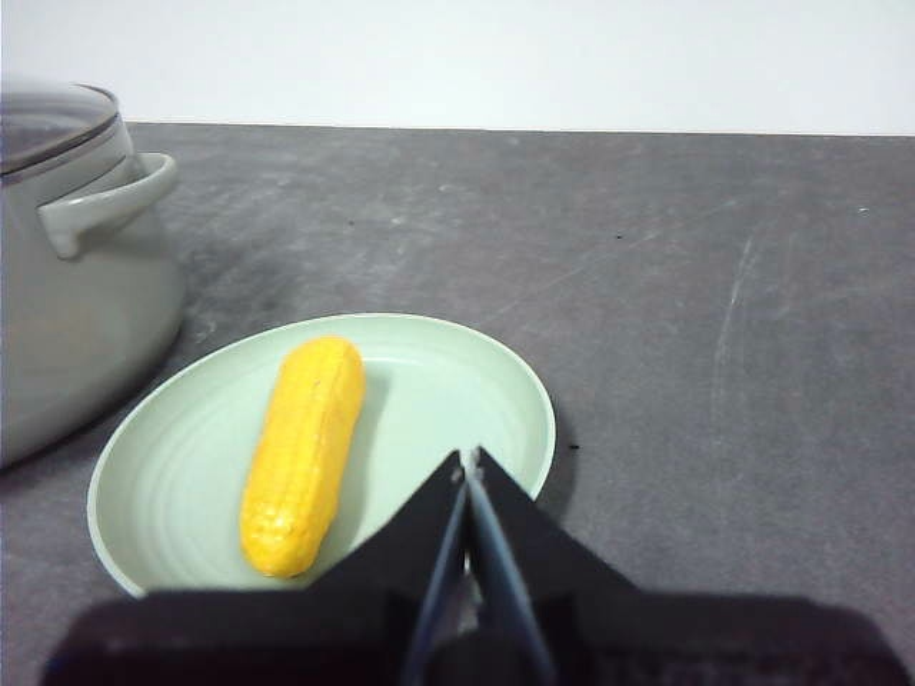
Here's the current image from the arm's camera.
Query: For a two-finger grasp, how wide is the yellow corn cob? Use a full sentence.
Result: In reality, the yellow corn cob is 1.4 in wide.
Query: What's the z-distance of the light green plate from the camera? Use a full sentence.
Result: From where the picture was taken, the light green plate is about 11.4 in away.
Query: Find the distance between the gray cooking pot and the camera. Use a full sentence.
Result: The distance from the camera to the gray cooking pot is 11.8 in.
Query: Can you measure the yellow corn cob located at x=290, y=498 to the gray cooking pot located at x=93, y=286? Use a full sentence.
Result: The yellow corn cob located at x=290, y=498 and the gray cooking pot located at x=93, y=286 sit about 5.8 in from each other.
